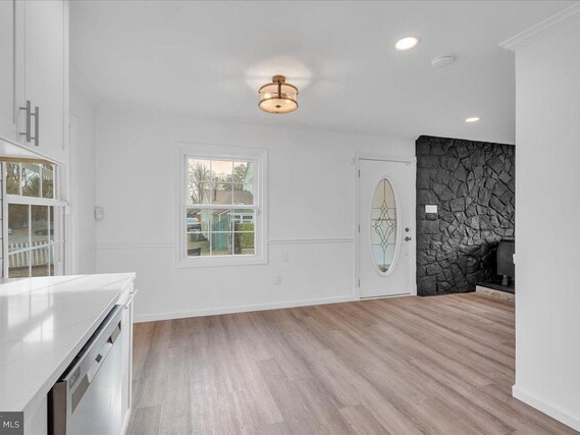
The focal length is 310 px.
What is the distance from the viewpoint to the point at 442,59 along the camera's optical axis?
2.34 m

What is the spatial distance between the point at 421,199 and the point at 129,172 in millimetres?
3999

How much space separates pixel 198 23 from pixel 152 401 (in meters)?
2.41

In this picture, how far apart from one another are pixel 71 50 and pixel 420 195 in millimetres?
4446

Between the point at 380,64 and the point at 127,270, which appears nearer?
the point at 380,64

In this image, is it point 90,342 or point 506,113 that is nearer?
point 90,342

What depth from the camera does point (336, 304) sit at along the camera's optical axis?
4229 millimetres

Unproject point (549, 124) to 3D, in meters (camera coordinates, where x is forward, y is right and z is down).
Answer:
(1.91, 1.55, -0.55)

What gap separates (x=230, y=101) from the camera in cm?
313

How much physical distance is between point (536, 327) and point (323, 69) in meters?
2.32

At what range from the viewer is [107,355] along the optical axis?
3.71 ft

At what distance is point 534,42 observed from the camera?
6.53 ft

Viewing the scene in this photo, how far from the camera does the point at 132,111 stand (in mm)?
3376

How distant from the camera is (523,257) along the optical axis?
2076 millimetres

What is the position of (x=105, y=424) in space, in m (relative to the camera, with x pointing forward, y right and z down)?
(1.15, -0.70, 0.79)

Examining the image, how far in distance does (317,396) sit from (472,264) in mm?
4082

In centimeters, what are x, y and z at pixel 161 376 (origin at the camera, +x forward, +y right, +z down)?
(229, -97, 119)

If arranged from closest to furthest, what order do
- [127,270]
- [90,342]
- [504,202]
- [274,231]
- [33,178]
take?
[90,342]
[33,178]
[127,270]
[274,231]
[504,202]

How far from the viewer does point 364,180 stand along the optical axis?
447 centimetres

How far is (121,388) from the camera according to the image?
1461 mm

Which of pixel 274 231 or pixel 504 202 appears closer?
pixel 274 231

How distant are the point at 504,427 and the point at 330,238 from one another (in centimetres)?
273

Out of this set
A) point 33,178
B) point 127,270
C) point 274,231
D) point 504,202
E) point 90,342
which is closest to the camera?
point 90,342
